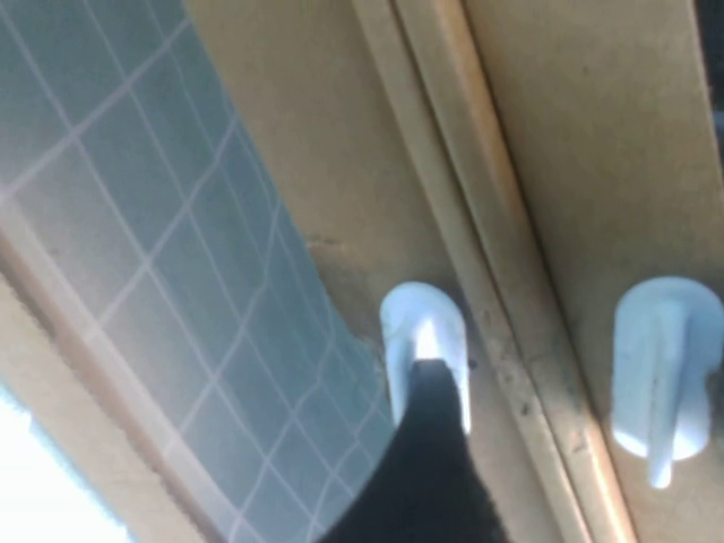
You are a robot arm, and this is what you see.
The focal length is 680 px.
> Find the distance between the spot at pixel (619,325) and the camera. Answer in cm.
11.6
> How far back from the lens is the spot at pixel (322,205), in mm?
120
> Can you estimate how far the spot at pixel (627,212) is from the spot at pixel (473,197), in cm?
2.4
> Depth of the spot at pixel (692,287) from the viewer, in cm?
10.9
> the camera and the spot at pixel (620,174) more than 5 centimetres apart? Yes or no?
Yes.
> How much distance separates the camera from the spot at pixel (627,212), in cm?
10.6
